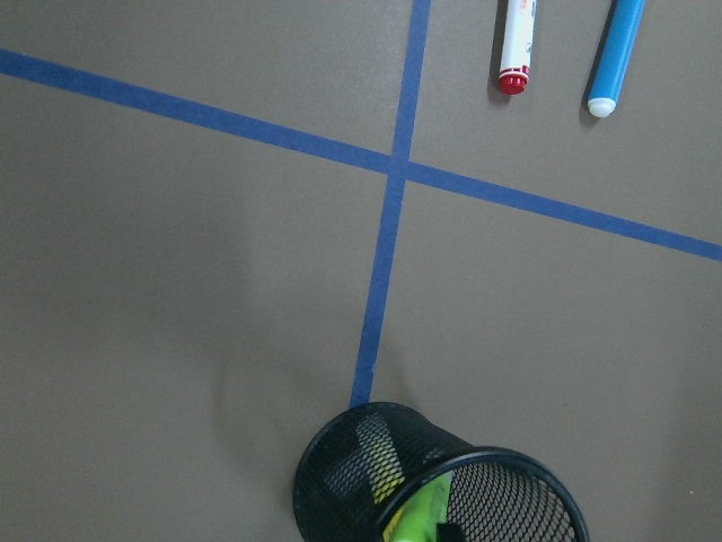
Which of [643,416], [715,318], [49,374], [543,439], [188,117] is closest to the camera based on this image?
[49,374]

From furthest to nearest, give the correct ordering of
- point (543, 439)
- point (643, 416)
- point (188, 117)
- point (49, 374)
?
1. point (643, 416)
2. point (543, 439)
3. point (188, 117)
4. point (49, 374)

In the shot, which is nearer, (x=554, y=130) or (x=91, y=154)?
(x=91, y=154)

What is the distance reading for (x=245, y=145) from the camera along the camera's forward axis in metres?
0.244

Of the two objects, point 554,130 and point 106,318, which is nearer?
point 106,318

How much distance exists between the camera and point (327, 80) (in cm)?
25.7

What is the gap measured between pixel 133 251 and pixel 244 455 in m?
0.105

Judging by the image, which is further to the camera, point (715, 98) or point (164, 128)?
point (715, 98)

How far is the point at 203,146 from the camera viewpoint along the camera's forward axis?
0.779ft

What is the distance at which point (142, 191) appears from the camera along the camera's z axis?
22.9 cm

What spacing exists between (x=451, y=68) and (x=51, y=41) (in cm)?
19.0

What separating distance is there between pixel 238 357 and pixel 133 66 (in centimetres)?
13.8

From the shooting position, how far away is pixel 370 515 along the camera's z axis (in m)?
0.177

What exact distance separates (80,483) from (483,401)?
0.194 metres

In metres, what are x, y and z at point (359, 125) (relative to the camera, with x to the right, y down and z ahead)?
(-0.001, -0.072, 0.262)

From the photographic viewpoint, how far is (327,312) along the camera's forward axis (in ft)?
0.832

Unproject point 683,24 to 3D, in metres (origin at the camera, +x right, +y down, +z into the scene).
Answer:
(0.209, -0.159, 0.336)

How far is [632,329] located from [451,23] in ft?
0.679

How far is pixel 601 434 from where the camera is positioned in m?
0.304

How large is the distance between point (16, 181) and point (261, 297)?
111mm

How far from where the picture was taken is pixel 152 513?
0.226 metres

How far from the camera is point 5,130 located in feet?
0.698

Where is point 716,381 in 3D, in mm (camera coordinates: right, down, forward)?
(230, 72, 335)
